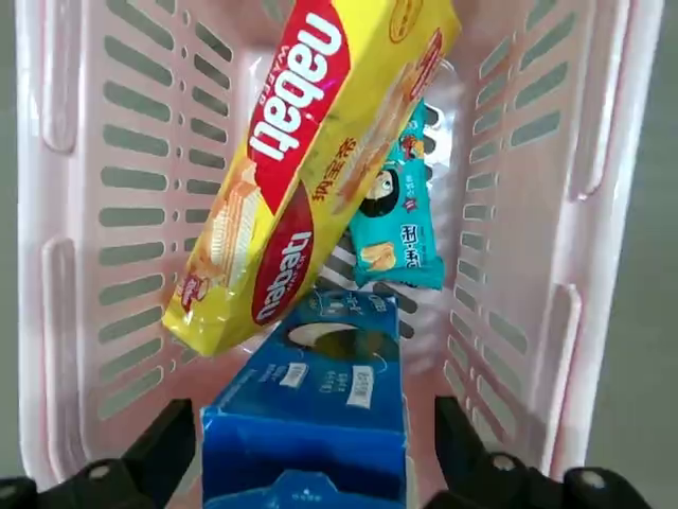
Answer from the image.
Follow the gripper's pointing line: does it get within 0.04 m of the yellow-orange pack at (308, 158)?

no

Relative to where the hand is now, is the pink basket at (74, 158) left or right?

left

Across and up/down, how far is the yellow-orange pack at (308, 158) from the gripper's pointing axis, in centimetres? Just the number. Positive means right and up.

[-0.5, 9.3]

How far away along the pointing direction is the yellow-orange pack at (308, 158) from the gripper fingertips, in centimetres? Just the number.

2.8

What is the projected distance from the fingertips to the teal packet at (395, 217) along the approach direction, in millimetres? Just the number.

94

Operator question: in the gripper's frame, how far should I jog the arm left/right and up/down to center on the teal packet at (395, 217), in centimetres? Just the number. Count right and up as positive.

[4.1, 6.7]

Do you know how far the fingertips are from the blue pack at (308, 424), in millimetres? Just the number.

43

